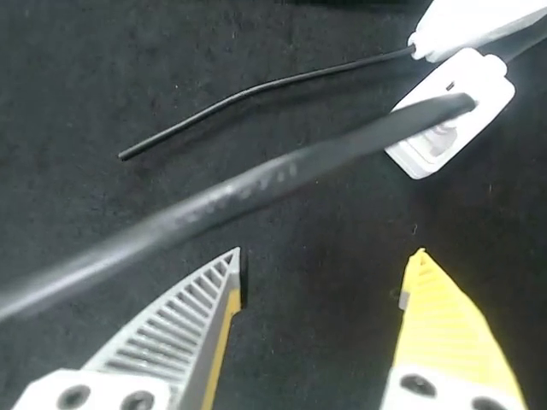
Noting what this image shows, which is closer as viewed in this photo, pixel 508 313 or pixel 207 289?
pixel 207 289

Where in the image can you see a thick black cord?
[256, 184]

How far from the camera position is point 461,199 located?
164 mm

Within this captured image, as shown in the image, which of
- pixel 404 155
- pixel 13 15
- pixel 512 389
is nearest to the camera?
pixel 512 389

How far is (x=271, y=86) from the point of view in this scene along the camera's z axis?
170 mm

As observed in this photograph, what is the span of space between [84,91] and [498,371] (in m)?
0.179

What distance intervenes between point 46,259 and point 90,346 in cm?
4.2

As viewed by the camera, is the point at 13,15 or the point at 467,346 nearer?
the point at 467,346

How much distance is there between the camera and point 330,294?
0.162 metres

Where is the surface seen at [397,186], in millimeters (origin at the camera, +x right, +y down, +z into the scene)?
(56, -6, 165)

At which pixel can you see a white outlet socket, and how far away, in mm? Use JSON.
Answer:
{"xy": [483, 90], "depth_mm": 150}

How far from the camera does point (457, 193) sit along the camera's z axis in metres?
0.164

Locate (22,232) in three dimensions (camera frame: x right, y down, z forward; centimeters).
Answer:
(-10.5, 1.4, 17.0)

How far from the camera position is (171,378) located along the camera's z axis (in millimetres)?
79

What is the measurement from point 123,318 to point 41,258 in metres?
0.044

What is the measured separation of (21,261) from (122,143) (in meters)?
0.067

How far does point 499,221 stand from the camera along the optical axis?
0.533 feet

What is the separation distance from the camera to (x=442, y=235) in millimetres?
163

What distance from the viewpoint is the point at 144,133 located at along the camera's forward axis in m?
0.171
